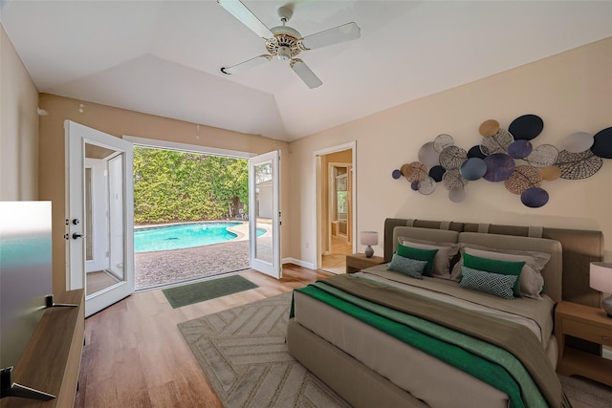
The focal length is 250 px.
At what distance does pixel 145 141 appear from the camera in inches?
147

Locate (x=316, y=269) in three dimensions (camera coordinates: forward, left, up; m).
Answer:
(4.89, -0.22, -1.31)

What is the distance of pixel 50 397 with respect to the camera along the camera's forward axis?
923mm

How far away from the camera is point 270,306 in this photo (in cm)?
322

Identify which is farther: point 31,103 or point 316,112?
point 316,112

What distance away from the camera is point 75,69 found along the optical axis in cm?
277

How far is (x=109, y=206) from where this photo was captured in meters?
3.46

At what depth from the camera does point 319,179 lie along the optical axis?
502cm

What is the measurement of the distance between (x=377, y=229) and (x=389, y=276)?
1353 millimetres

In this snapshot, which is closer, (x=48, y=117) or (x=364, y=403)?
(x=364, y=403)

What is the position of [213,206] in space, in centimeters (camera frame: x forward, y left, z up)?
(1141, 427, -13)

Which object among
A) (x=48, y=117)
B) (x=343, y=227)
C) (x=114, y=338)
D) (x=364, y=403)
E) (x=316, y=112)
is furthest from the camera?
(x=343, y=227)

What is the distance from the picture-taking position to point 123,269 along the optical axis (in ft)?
11.6

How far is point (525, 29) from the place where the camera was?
89.5 inches

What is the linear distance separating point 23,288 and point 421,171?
369 centimetres

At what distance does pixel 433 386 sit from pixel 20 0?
390 centimetres

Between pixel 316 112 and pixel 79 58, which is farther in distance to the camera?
pixel 316 112

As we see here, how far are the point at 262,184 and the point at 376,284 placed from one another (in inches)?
123

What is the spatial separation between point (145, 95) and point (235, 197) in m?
8.64

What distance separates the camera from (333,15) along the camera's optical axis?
7.81 ft

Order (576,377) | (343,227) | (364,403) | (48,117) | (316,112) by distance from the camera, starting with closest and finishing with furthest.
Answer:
1. (364,403)
2. (576,377)
3. (48,117)
4. (316,112)
5. (343,227)

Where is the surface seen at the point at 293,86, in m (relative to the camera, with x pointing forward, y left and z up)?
(3.83, 0.20, 1.83)

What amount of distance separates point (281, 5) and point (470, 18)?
1777 millimetres
